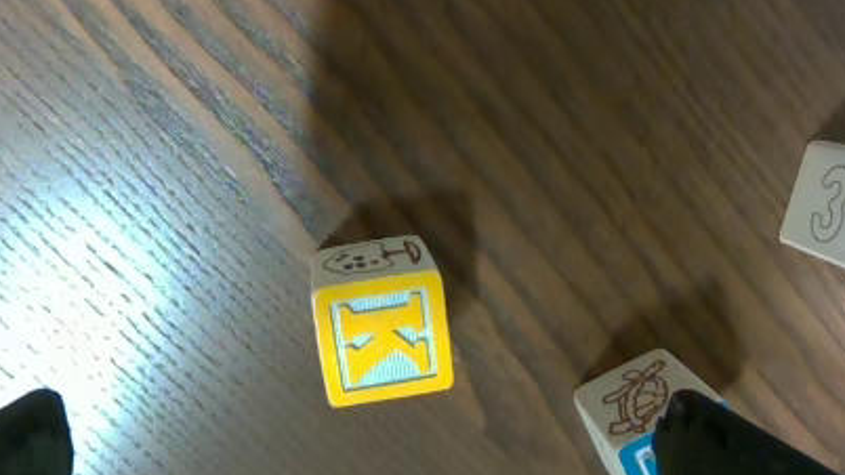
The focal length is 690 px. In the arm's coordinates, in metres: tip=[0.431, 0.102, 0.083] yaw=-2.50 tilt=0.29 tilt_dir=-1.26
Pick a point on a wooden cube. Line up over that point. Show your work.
Wooden cube: at (379, 301)
Going straight down, the gripper lands at: (328, 292)
Offset right in the image ≈ 0.012 m
Offset up in the image ≈ -0.003 m
Image right, in the arm's axes = (cos(yaw), sin(yaw)) = (cos(-2.50), sin(-2.50)) = (-0.801, -0.598)
Image up, in the arm's axes = (-sin(yaw), cos(yaw)) = (0.598, -0.801)
Move = offset right * image right + offset up * image up = 0.012 * (-0.801, -0.598) + (-0.003) * (0.598, -0.801) = (-0.011, -0.005) m
New position = tip + move = (0.431, 0.102) + (-0.011, -0.005) = (0.420, 0.097) m
Distance to move = sqrt((-0.011)^2 + (-0.005)^2) = 0.012 m
Already lined up (within 0.02 m)? 0.012 < 0.02, so yes
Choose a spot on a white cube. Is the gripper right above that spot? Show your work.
White cube: at (621, 400)
Going straight down, the gripper lands at: (328, 292)
Offset right in the image ≈ 0.080 m
Offset up in the image ≈ -0.038 m
Image right, in the arm's axes = (cos(yaw), sin(yaw)) = (cos(-2.50), sin(-2.50)) = (-0.801, -0.598)
Image up, in the arm's axes = (-sin(yaw), cos(yaw)) = (0.598, -0.801)
Move = offset right * image right + offset up * image up = 0.080 * (-0.801, -0.598) + (-0.038) * (0.598, -0.801) = (-0.087, -0.017) m
New position = tip + move = (0.431, 0.102) + (-0.087, -0.017) = (0.344, 0.085) m
Distance to move = sqrt((-0.087)^2 + (-0.017)^2) = 0.089 m
Lined up (within 0.02 m)? 0.089 >= 0.02, so no
